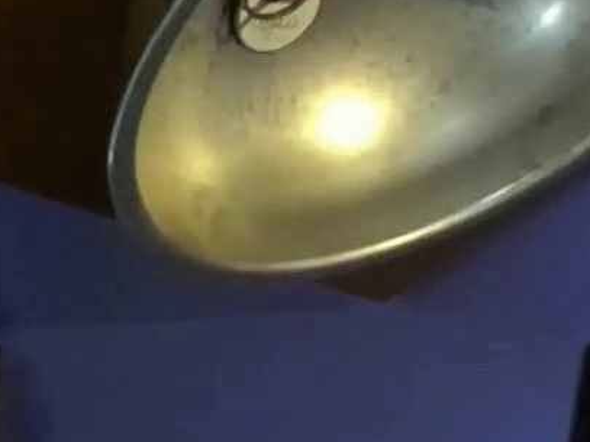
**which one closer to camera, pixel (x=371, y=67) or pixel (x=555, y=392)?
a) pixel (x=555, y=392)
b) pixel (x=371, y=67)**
b

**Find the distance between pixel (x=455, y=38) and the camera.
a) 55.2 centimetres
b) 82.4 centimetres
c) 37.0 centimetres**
c

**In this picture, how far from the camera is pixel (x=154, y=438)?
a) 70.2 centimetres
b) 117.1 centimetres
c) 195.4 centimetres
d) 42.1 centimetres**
a

